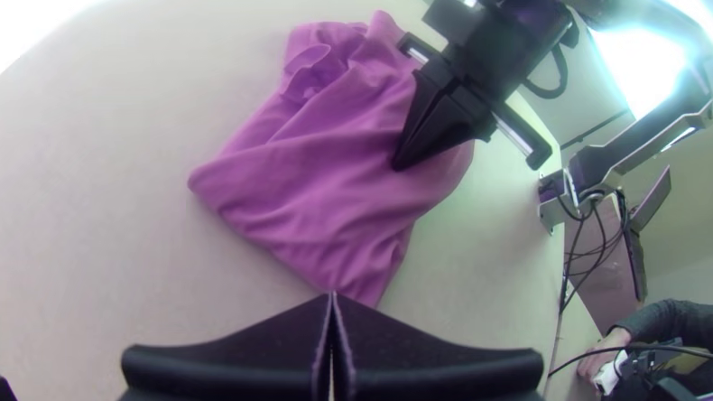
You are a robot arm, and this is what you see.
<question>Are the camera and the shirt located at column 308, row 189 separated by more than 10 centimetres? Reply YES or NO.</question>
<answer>YES.</answer>
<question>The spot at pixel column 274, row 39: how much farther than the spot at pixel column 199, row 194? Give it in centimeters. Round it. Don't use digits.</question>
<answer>Eleven centimetres.</answer>
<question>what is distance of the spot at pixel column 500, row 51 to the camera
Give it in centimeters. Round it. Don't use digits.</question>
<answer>Eighteen centimetres.</answer>
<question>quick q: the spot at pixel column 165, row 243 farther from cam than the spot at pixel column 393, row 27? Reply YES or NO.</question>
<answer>NO.</answer>
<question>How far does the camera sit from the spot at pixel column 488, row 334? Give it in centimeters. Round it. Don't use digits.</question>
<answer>Thirty centimetres.</answer>
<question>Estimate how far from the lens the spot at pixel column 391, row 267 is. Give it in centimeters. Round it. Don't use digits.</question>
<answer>Twenty-three centimetres.</answer>
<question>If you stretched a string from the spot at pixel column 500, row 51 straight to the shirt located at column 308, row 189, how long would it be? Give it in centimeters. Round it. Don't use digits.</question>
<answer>Seventeen centimetres.</answer>
